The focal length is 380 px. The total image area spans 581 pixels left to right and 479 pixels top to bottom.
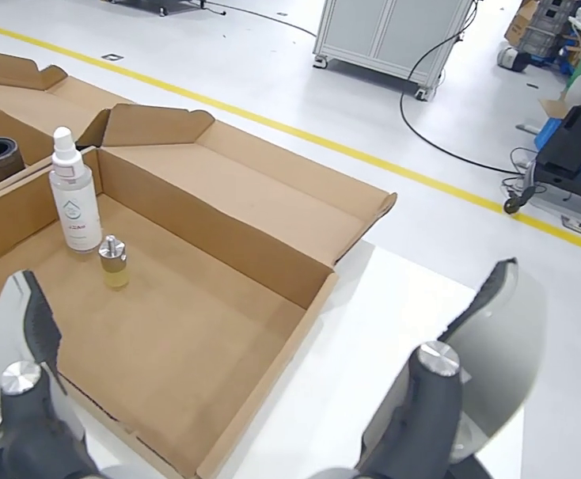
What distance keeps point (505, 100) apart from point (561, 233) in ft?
6.12

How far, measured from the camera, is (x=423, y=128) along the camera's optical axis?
96.66 inches

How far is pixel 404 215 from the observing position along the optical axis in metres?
1.71

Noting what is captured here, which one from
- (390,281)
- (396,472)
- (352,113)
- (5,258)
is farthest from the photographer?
(352,113)

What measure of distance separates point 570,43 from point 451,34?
8.738 feet

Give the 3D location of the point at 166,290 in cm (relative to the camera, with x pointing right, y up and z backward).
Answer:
(-13.4, -5.4, -39.2)

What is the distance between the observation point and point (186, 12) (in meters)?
3.59

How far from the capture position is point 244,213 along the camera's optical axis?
0.42 metres

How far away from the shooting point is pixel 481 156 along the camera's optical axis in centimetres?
231.1

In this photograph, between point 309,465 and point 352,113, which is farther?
point 352,113

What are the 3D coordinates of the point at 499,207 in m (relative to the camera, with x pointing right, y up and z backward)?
(1.016, 0.161, -1.946)

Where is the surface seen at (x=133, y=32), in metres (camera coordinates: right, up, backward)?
(-1.245, 1.636, -2.843)

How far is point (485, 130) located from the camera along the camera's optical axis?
8.707 ft

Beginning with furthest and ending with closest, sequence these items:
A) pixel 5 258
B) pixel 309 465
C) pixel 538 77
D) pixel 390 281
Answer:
1. pixel 538 77
2. pixel 390 281
3. pixel 5 258
4. pixel 309 465

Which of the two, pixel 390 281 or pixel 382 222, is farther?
pixel 382 222

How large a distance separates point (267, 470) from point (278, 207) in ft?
0.94

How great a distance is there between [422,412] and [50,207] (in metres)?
0.46

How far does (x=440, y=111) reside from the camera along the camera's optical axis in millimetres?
2744

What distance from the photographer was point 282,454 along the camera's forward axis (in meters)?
0.30

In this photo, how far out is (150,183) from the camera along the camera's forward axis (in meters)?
0.43

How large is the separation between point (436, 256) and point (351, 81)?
1.82 m

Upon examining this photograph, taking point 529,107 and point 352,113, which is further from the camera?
point 529,107

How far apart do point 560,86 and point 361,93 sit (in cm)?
265.3
